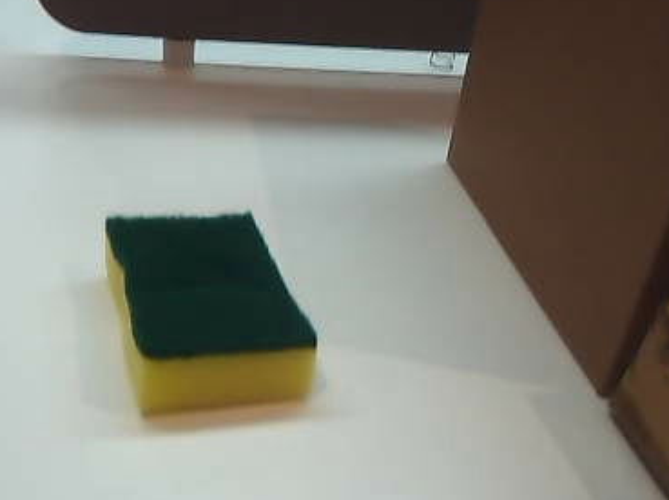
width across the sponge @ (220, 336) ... 69 millimetres
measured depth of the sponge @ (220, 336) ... 311 millimetres
